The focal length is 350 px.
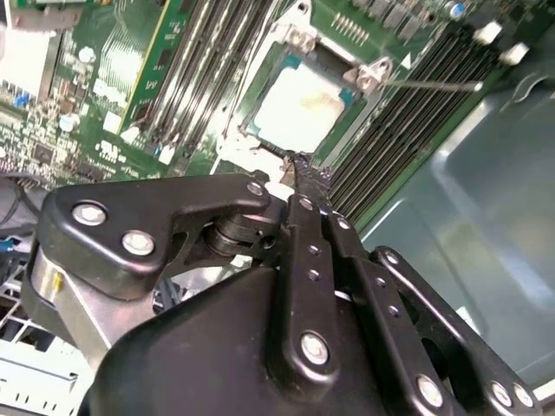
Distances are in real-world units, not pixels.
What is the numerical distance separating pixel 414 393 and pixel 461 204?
5.93 inches

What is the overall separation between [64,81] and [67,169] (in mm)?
61

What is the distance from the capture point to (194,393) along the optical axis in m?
0.051

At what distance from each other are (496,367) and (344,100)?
15.4 centimetres

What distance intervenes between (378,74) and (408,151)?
2.15 inches

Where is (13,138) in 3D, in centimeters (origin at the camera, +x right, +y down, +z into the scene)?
(-17.2, -4.5, 22.3)

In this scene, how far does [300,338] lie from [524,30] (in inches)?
8.47

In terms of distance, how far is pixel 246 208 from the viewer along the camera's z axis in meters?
0.109

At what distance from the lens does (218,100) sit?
20.5cm

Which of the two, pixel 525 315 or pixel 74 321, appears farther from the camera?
pixel 525 315

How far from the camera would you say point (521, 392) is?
0.085 meters

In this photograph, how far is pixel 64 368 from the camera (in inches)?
8.96

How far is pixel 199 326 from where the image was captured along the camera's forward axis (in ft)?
0.205

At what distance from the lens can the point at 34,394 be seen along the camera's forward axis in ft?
0.789

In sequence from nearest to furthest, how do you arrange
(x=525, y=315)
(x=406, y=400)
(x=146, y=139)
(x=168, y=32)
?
(x=406, y=400)
(x=525, y=315)
(x=168, y=32)
(x=146, y=139)

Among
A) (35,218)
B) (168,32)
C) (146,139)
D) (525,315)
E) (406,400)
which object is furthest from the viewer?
(35,218)

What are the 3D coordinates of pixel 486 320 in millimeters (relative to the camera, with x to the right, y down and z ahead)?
(89, 48, 144)

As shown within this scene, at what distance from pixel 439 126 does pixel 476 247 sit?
84 mm

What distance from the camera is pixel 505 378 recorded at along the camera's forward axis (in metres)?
0.087

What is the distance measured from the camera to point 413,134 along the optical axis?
0.710ft

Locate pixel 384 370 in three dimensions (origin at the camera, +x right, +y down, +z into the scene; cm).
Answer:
(2.2, 3.4, 7.0)

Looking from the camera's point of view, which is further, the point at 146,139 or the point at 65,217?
the point at 146,139

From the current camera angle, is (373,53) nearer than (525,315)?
No
